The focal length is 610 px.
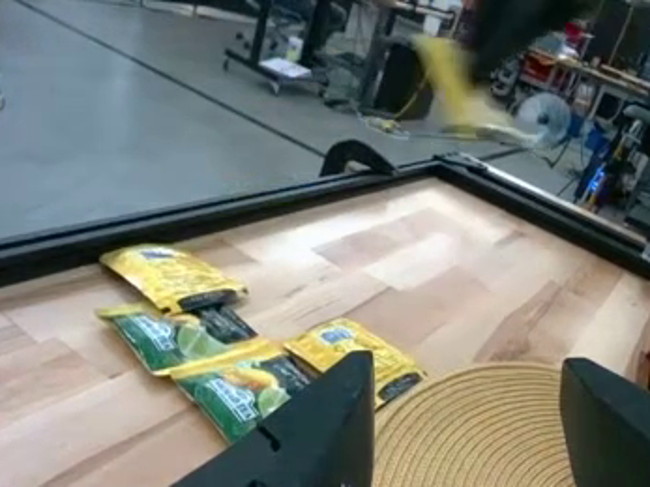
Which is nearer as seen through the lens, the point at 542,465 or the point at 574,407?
the point at 574,407

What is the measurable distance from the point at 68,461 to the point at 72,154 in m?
2.193

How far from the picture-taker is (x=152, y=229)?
15.47 inches

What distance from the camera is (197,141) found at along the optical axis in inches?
100.92

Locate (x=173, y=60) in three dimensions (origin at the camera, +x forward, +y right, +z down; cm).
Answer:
(336.0, -76.6, -94.3)

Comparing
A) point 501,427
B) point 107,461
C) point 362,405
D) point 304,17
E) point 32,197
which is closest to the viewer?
point 362,405

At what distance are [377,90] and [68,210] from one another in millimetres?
2090

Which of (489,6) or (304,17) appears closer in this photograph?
(489,6)

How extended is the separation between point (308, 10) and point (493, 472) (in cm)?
370.7

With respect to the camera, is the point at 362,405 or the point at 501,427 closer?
the point at 362,405

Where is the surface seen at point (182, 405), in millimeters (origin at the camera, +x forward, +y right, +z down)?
(275, -61, 71)

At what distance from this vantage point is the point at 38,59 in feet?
9.786

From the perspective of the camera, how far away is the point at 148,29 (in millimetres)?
3716

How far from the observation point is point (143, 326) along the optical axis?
0.308 m

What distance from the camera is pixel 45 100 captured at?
2.625 m

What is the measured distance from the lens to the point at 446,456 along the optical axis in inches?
10.36

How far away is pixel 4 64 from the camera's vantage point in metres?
2.836

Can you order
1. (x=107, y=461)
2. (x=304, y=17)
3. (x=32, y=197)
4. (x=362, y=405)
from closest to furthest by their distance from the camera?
1. (x=362, y=405)
2. (x=107, y=461)
3. (x=32, y=197)
4. (x=304, y=17)

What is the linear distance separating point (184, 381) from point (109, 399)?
0.101 ft

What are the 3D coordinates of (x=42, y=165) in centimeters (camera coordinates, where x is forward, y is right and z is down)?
(216.4, -91.0, -25.0)

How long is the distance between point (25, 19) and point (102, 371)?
11.834 feet

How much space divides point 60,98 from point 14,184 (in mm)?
739

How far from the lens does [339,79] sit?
362.1cm
